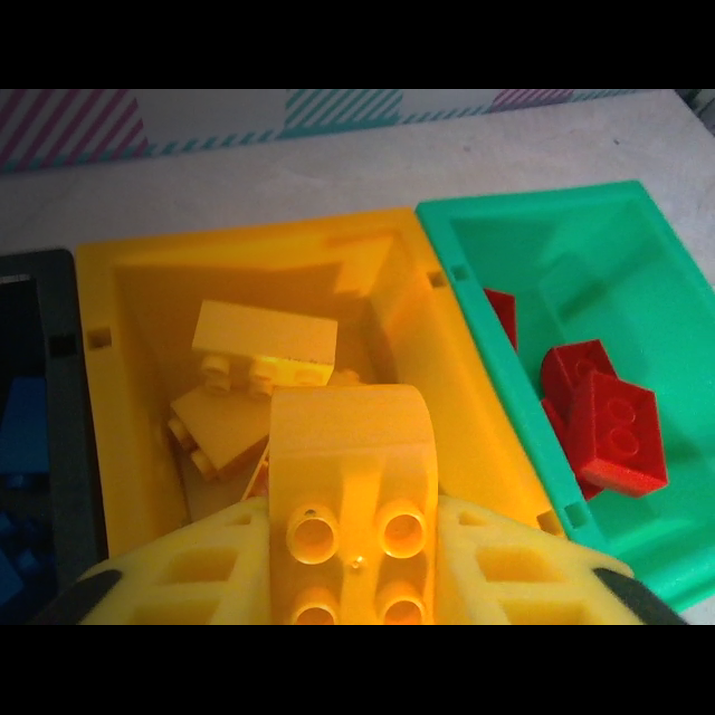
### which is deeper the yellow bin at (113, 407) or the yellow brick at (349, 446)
That would be the yellow bin.

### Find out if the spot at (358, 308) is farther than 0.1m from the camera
yes

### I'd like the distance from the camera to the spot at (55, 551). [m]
Its depth is about 0.105m.

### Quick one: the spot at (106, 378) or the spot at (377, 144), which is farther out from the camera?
The spot at (377, 144) is further.

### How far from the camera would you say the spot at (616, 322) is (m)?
Around 0.225m.

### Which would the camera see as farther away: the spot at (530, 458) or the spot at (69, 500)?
That would be the spot at (530, 458).

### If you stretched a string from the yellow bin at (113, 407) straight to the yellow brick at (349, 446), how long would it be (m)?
~0.075m

